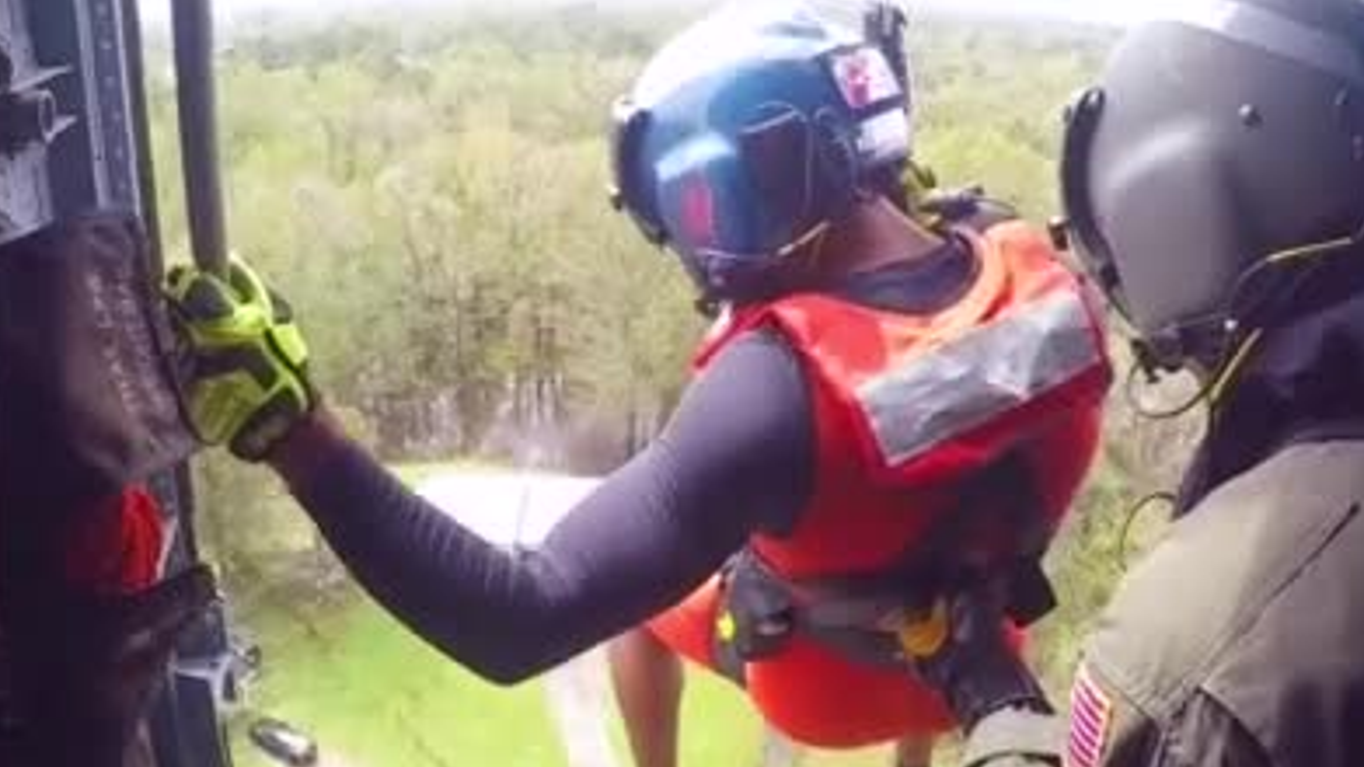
The estimated width of the yellow glove at column 238, row 357 is ten centimetres.
Relative to the camera, the reflective tape on vest sits at a depth of two hundred thirty-four centimetres.
